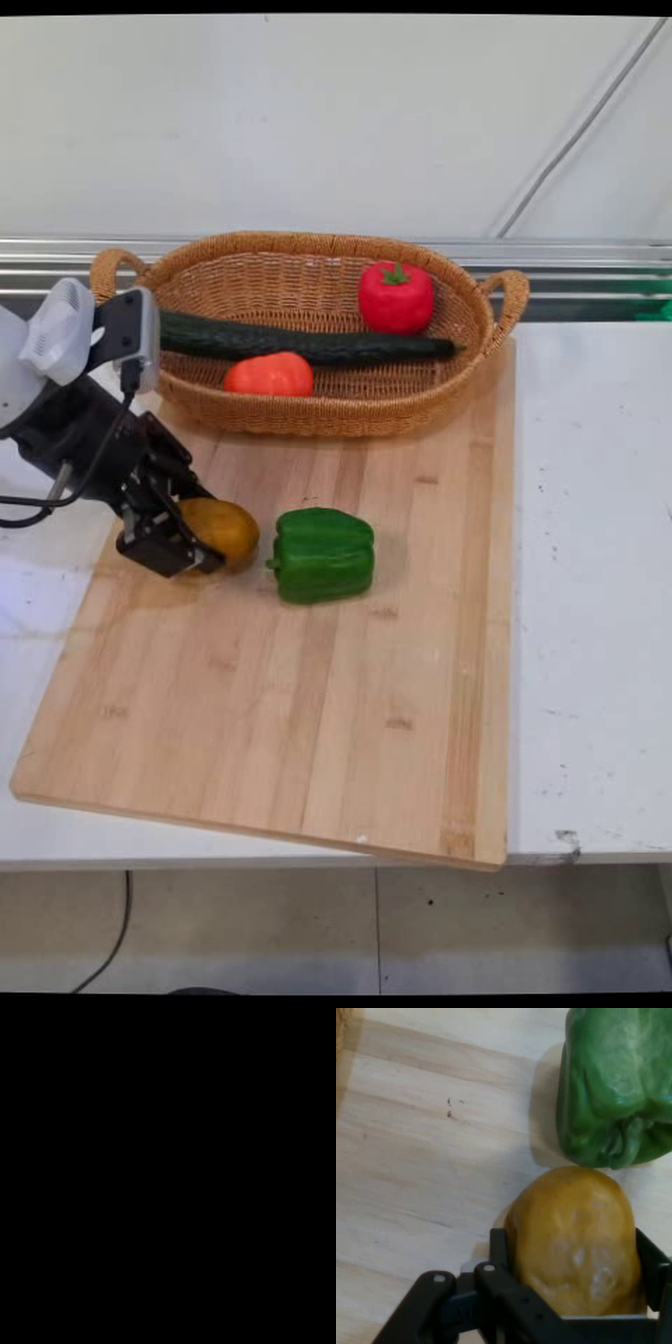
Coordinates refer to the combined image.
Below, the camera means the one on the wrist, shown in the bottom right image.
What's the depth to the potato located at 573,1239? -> 15.7 centimeters
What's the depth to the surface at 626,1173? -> 23.9 centimeters
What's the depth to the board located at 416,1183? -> 23.1 centimeters
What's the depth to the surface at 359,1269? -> 21.6 centimeters
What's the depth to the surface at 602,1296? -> 14.8 centimeters
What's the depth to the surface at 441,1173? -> 23.3 centimeters
